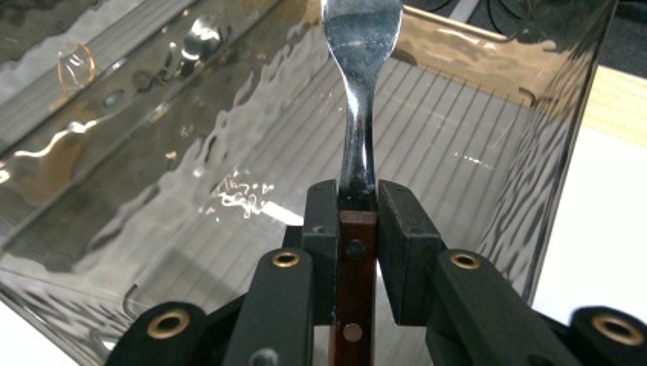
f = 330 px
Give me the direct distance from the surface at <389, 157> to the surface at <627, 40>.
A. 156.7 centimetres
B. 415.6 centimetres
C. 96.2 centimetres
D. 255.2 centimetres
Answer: A
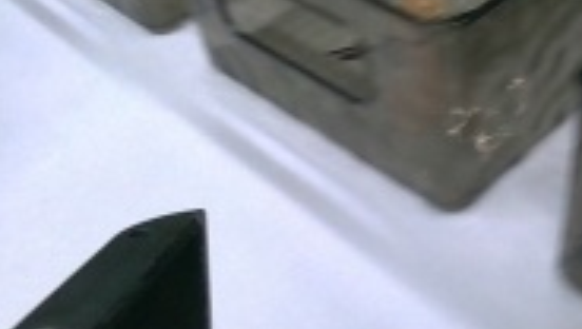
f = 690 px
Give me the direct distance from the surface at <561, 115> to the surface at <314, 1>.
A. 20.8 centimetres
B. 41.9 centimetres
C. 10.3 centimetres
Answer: C
